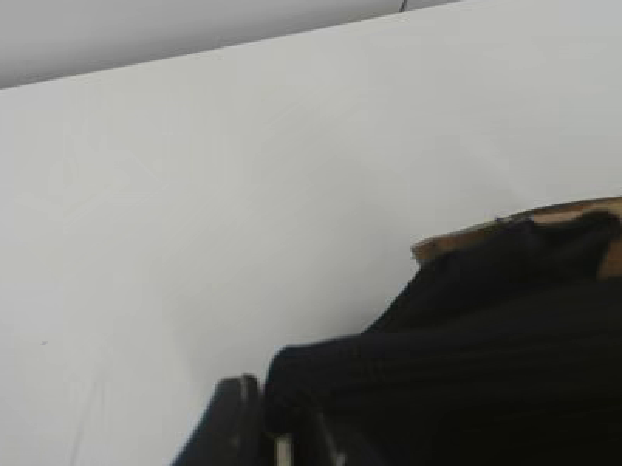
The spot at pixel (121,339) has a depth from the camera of 35.2 centimeters.
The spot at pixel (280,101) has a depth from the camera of 47.4 centimeters.
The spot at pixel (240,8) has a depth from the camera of 49.4 centimeters.
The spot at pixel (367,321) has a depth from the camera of 39.2 centimeters.
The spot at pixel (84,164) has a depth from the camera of 40.8 centimeters.
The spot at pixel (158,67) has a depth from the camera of 46.6 centimeters.
